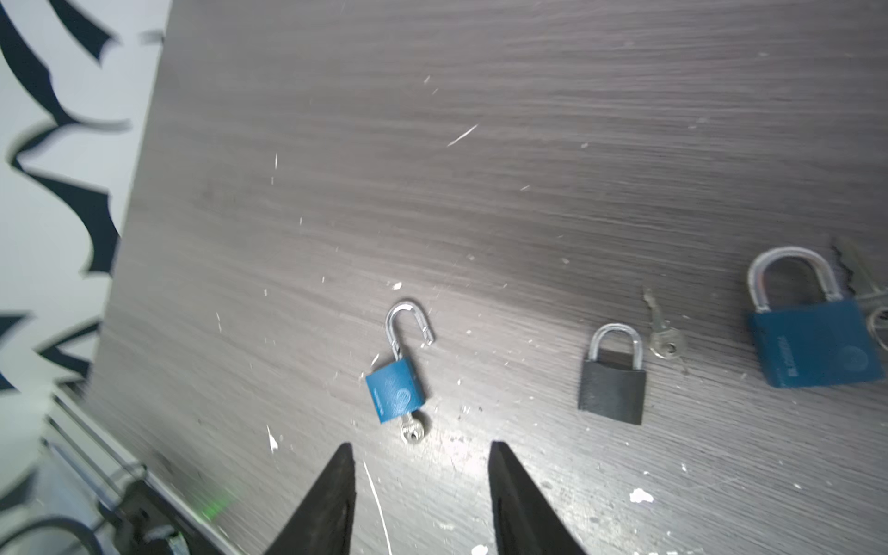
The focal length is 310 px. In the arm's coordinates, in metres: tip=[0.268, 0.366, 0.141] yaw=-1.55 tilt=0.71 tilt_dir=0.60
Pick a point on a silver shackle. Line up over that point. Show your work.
Silver shackle: pixel (769, 257)
Spot straight below the gripper: (500, 381)
Offset right in the image ~ 0.138 m
Offset up in the image ~ 0.069 m
Image right, in the arm's axes = (cos(yaw), sin(yaw)) = (cos(-1.55), sin(-1.55)) = (0.021, -1.000)
Image up, in the arm's axes = (-sin(yaw), cos(yaw)) = (1.000, 0.021)
Move = offset right * image right + offset up * image up = 0.138 * (0.021, -1.000) + 0.069 * (1.000, 0.021) = (0.072, -0.137) m
Goal = tip + move = (0.268, 0.366) + (0.072, -0.137) = (0.340, 0.229) m
Length of the move = sqrt(0.072**2 + (-0.137)**2) = 0.155 m
Already lined up (within 0.02 m)? 0.155 >= 0.02, so no
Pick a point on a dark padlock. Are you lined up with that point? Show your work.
Dark padlock: pixel (612, 388)
Spot straight below the gripper: (500, 381)
Offset right in the image ~ 0.064 m
Offset up in the image ~ 0.003 m
Image right, in the arm's axes = (cos(yaw), sin(yaw)) = (cos(-1.55), sin(-1.55)) = (0.021, -1.000)
Image up, in the arm's axes = (-sin(yaw), cos(yaw)) = (1.000, 0.021)
Move = offset right * image right + offset up * image up = 0.064 * (0.021, -1.000) + 0.003 * (1.000, 0.021) = (0.004, -0.064) m
Goal = tip + move = (0.268, 0.366) + (0.004, -0.064) = (0.272, 0.302) m
Length of the move = sqrt(0.004**2 + (-0.064)**2) = 0.064 m
Lined up (within 0.02 m)? 0.064 >= 0.02, so no
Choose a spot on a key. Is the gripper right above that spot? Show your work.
Key: pixel (667, 340)
Spot straight below the gripper: (500, 381)
Offset right in the image ~ 0.095 m
Offset up in the image ~ 0.028 m
Image right, in the arm's axes = (cos(yaw), sin(yaw)) = (cos(-1.55), sin(-1.55)) = (0.021, -1.000)
Image up, in the arm's axes = (-sin(yaw), cos(yaw)) = (1.000, 0.021)
Move = offset right * image right + offset up * image up = 0.095 * (0.021, -1.000) + 0.028 * (1.000, 0.021) = (0.030, -0.094) m
Goal = tip + move = (0.268, 0.366) + (0.030, -0.094) = (0.298, 0.272) m
Length of the move = sqrt(0.030**2 + (-0.094)**2) = 0.099 m
Lined up (within 0.02 m)? 0.099 >= 0.02, so no
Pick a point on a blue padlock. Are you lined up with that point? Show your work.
Blue padlock: pixel (396, 390)
Spot straight below the gripper: (500, 381)
Offset right in the image ~ -0.071 m
Offset up in the image ~ -0.008 m
Image right, in the arm's axes = (cos(yaw), sin(yaw)) = (cos(-1.55), sin(-1.55)) = (0.021, -1.000)
Image up, in the arm's axes = (-sin(yaw), cos(yaw)) = (1.000, 0.021)
Move = offset right * image right + offset up * image up = -0.071 * (0.021, -1.000) + (-0.008) * (1.000, 0.021) = (-0.009, 0.071) m
Goal = tip + move = (0.268, 0.366) + (-0.009, 0.071) = (0.259, 0.437) m
Length of the move = sqrt((-0.009)**2 + 0.071**2) = 0.072 m
Lined up (within 0.02 m)? 0.072 >= 0.02, so no
